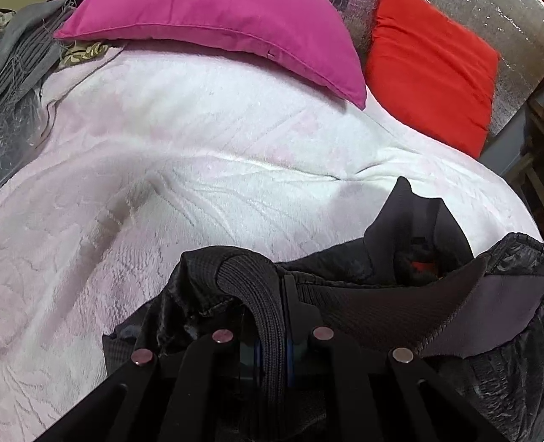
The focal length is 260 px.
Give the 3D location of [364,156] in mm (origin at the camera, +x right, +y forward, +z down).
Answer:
(122, 314, -84)

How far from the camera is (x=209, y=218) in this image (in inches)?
9.26

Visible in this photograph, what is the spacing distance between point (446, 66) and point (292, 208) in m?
0.54

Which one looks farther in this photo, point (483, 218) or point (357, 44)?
point (357, 44)

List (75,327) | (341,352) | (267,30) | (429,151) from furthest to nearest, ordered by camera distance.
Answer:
1. (429,151)
2. (267,30)
3. (75,327)
4. (341,352)

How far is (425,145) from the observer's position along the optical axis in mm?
391

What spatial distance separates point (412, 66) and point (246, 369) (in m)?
0.60

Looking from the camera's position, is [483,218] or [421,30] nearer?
[483,218]

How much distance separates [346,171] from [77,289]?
0.32 m

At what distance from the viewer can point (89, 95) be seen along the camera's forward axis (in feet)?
0.79

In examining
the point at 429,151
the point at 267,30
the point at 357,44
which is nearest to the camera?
the point at 267,30

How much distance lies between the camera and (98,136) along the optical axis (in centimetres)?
26.9

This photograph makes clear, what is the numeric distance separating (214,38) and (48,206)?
9.88 inches

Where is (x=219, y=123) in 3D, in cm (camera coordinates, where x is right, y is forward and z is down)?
(-6.0, 27.5, -11.0)

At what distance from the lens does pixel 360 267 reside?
0.20 metres

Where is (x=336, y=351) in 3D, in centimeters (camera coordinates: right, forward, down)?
(2.0, 7.1, 4.1)

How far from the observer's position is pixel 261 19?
201mm

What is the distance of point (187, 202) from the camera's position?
240 mm

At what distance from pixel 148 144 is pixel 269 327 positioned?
271 mm

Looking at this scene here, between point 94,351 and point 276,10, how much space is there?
0.35m

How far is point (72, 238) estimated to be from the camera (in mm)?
182

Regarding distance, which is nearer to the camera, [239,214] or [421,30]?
[239,214]

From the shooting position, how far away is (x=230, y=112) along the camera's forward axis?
0.890 ft
